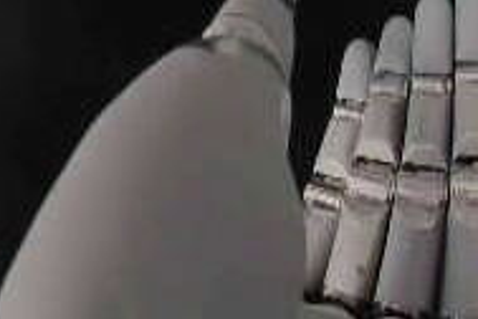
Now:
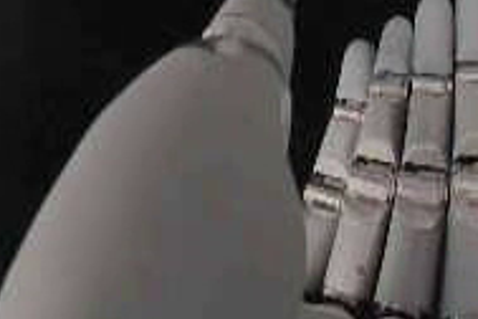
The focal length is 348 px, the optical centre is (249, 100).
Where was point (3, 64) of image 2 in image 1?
[5, 64]
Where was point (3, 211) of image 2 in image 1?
[5, 211]
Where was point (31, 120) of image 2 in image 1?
[33, 120]
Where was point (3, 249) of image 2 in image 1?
[5, 248]
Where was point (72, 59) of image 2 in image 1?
[74, 60]
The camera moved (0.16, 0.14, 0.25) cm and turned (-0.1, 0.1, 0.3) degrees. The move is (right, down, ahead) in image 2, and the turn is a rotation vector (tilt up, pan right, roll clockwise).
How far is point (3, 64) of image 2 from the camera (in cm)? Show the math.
Same point in image 1: (5, 64)
Lens distortion: too large to triangulate
Depth ≈ 79.7 cm
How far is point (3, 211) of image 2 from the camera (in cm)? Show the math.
Same point in image 1: (5, 211)
Lens distortion: too large to triangulate
Depth ≈ 68.5 cm
